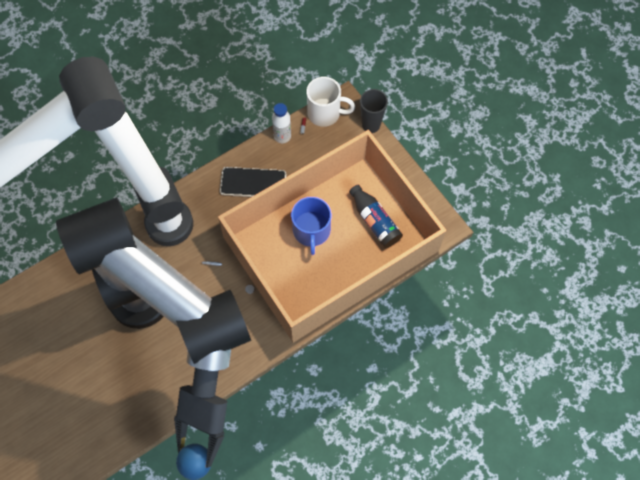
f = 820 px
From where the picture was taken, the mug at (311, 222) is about 1.92 m away.
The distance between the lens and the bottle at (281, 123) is 1.92 m.
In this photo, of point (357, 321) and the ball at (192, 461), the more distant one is point (357, 321).
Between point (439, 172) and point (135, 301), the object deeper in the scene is point (439, 172).
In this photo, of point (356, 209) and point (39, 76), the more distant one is point (39, 76).
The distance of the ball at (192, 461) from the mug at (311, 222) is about 0.64 m.
